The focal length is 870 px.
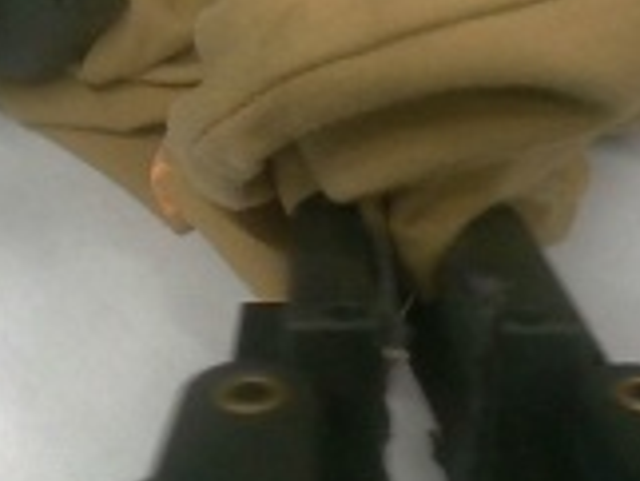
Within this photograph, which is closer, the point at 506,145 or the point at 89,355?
the point at 506,145

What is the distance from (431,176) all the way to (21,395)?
0.256ft

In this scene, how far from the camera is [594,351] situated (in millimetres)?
76

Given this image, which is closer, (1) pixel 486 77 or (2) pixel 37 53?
(1) pixel 486 77

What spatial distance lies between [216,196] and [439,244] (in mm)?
34

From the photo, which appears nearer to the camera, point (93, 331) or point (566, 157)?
point (566, 157)

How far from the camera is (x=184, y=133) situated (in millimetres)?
97

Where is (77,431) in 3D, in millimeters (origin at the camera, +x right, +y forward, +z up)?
(-37, 131, -29)

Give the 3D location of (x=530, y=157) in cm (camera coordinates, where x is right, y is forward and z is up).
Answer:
(2.2, 9.0, 0.9)

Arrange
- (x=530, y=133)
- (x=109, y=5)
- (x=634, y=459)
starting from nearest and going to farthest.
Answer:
(x=634, y=459)
(x=530, y=133)
(x=109, y=5)

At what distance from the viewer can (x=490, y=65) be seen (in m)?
0.077

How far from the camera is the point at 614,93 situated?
0.258ft

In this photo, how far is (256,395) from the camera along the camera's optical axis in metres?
0.070

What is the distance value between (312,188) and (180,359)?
4.8cm

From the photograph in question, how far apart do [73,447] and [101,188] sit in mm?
46

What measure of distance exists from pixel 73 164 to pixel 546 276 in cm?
9.9

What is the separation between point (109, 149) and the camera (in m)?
0.153

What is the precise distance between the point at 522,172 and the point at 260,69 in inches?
1.21

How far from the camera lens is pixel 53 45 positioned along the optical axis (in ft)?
0.422

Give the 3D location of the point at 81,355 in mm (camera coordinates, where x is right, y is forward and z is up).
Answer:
(-38, 137, -18)

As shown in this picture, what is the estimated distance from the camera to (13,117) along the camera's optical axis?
16.0 cm

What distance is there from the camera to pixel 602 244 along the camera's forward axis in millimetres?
149

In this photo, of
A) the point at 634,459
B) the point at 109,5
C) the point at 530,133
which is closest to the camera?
the point at 634,459
